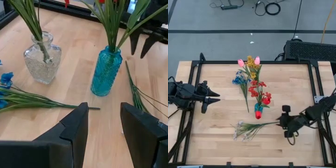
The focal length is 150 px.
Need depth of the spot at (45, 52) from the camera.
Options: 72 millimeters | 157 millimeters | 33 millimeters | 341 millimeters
341 millimeters
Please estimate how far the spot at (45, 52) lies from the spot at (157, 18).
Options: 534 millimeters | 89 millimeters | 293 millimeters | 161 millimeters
293 millimeters
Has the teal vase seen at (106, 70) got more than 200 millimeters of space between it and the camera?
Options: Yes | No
Yes
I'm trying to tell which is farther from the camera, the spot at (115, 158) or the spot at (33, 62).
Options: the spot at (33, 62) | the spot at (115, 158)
the spot at (33, 62)
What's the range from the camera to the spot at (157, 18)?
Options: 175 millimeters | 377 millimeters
377 millimeters
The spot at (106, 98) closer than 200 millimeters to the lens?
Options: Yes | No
No
